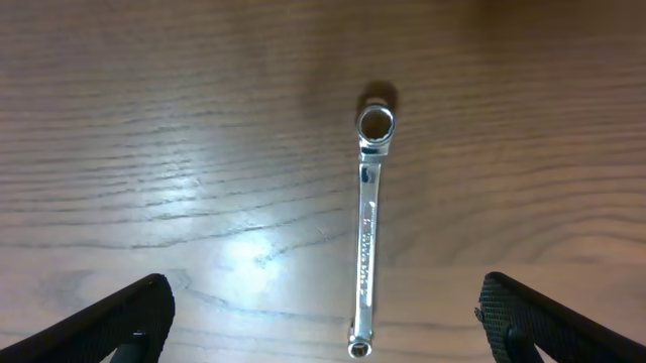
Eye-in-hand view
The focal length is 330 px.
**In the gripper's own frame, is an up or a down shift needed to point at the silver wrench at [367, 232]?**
Down

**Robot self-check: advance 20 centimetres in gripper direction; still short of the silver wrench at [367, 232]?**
No

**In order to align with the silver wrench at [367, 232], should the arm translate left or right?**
Right

